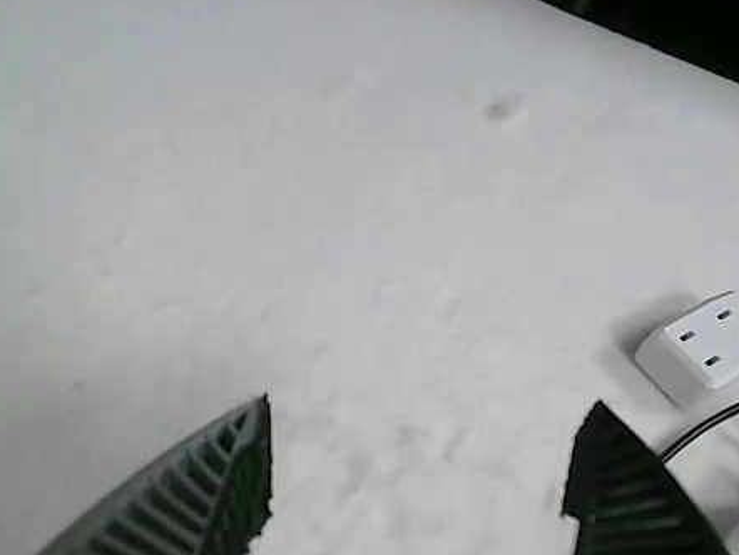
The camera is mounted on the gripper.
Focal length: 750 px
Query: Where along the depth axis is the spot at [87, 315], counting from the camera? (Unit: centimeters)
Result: 26.1 cm
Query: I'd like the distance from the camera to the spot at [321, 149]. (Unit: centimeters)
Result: 33.7 cm
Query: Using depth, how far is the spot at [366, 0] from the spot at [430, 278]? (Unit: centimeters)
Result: 19.7 cm
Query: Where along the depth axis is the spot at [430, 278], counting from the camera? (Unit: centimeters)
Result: 30.1 cm
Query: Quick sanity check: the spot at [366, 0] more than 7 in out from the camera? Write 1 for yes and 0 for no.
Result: 1
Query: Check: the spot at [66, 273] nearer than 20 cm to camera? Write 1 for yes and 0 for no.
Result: 0
